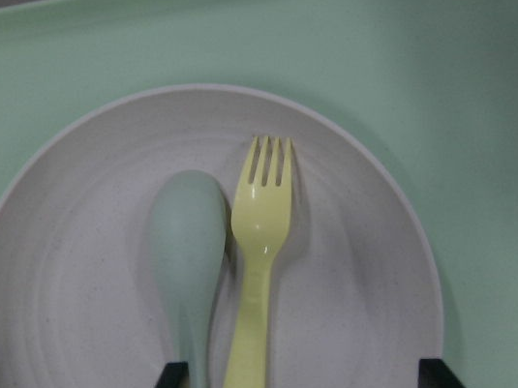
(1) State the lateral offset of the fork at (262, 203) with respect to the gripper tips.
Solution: Left 0.015 metres
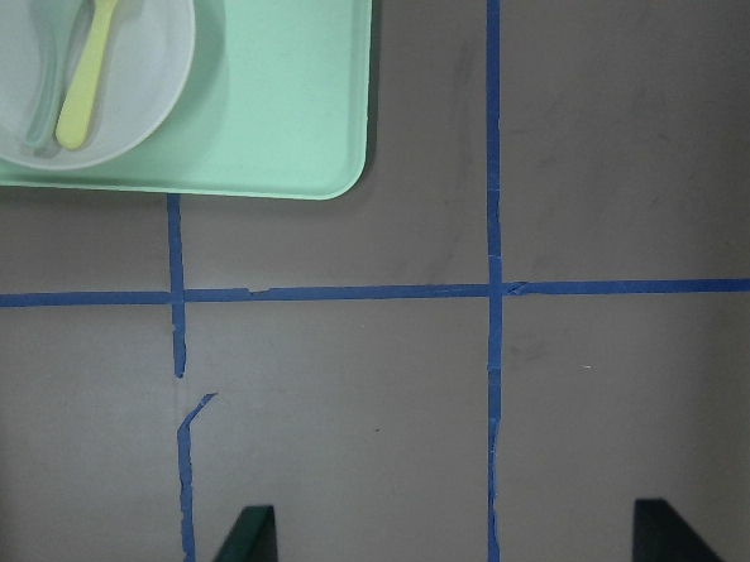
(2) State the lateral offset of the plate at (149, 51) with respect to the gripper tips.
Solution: Left 0.204 metres
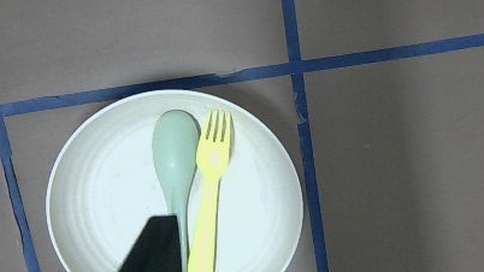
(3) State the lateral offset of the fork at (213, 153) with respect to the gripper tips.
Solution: Left 0.098 metres
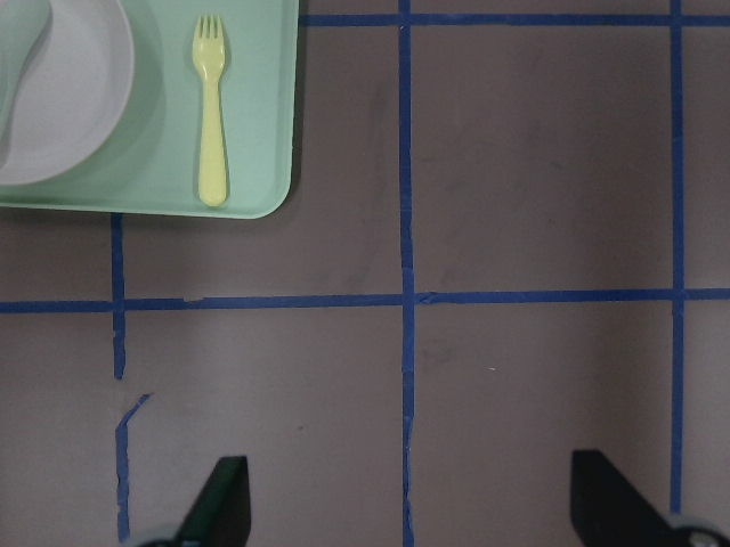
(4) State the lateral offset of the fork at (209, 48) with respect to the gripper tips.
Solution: Left 0.144 metres
